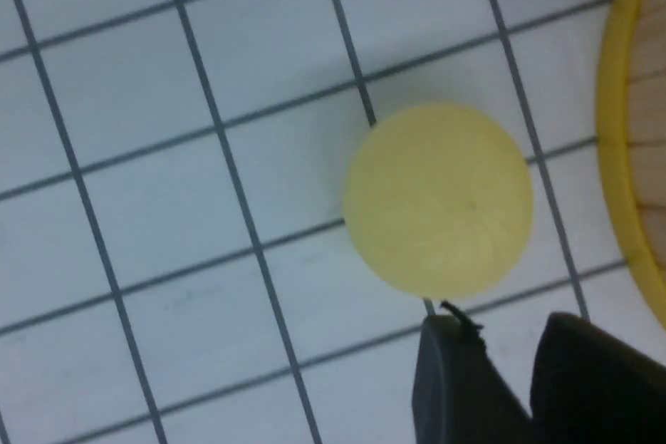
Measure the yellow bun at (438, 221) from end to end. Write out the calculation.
True size ≈ 5.7 cm
Opposite edges: (438, 103), (438, 298)
Size in the image = 298 − 103 = 195 px
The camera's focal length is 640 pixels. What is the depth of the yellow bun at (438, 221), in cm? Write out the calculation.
Distance = focal length × true size ÷ size in the image = 640 × 5.7 ÷ 195 = 18.7 cm
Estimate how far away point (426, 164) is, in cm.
18.3
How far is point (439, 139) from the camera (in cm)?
18.4
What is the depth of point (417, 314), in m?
0.216
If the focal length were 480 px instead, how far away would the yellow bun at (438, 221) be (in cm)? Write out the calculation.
Distance = focal length × true size ÷ size in the image = 480 × 5.7 ÷ 195 = 14.0 cm
